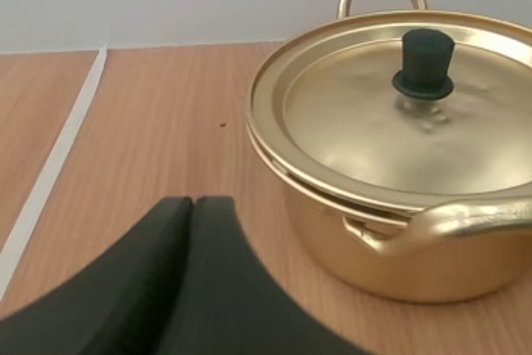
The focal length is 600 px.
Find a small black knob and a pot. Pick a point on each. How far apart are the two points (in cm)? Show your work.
Small black knob: at (428, 48), depth ≈ 26.6 cm
Pot: at (431, 140), depth ≈ 25.3 cm
Offset across the image ≈ 4.0 cm
Depth offset = 26.6 − 25.3 = 1.3 cm
Distance = √(offset across the image² + depth offset²) = √(4.0² + 1.3²) = 4.2 cm
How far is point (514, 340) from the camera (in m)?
0.251
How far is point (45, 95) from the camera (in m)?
0.444
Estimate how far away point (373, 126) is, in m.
0.265
